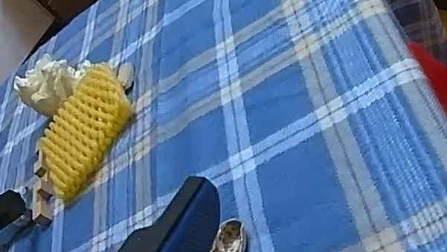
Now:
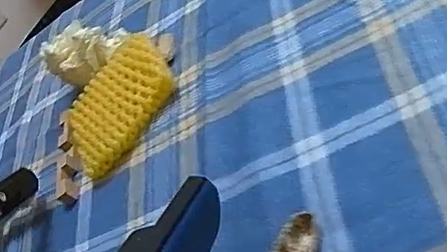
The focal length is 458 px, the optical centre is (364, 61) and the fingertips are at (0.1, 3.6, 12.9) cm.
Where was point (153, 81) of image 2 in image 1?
[112, 108]
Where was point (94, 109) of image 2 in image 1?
[62, 137]
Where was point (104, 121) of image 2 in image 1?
[71, 146]
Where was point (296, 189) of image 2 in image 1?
[230, 199]
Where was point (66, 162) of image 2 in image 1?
[41, 187]
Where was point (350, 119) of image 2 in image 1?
[277, 133]
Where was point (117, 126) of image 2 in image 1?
[82, 151]
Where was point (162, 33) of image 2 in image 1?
[123, 62]
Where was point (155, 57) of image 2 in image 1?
[114, 85]
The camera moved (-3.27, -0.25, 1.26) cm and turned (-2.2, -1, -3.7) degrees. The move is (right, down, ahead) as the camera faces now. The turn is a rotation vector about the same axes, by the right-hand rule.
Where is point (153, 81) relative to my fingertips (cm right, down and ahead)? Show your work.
In image 1: (112, 108)
Lens distortion: too large to triangulate
Estimated depth ≈ 24.4 cm
Right of the camera ≈ -12.2 cm
Down from the camera ≈ 1.2 cm
From the fingertips = (right, down, depth) - fingertips = (-12.2, 1.2, 24.4) - (0.1, 3.6, 12.9) = (-12.3, -2.4, 11.5) cm
Between the fingers? no
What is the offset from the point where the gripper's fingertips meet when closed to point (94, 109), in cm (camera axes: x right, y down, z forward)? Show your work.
In image 1: (62, 137)
Lens distortion: too large to triangulate
Estimated depth ≈ 24.4 cm
Right of the camera ≈ -16.6 cm
Down from the camera ≈ 3.0 cm
From the fingertips = (right, down, depth) - fingertips = (-16.6, 3.0, 24.4) - (0.1, 3.6, 12.9) = (-16.7, -0.6, 11.5) cm
Between the fingers? no
